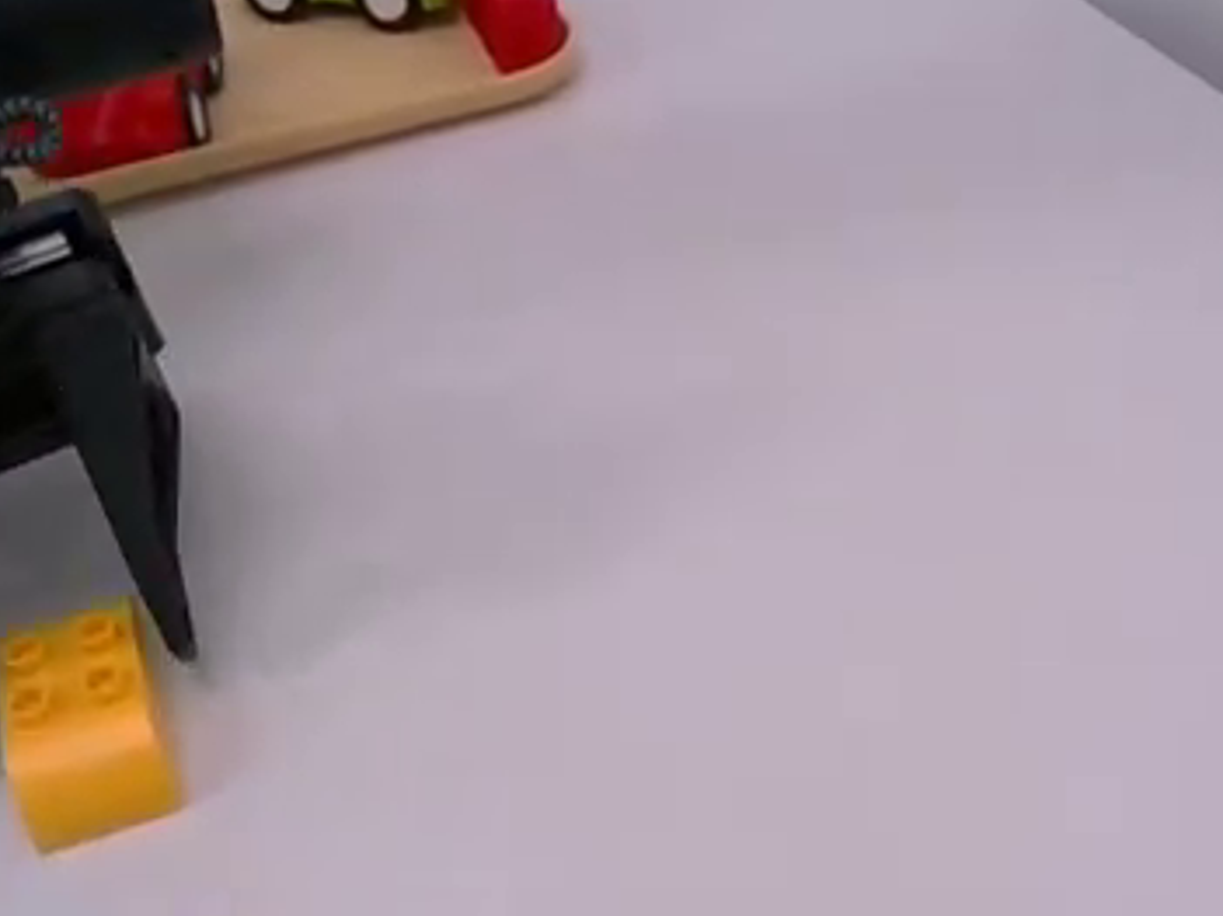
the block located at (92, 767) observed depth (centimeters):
29.1
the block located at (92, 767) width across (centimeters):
3.2
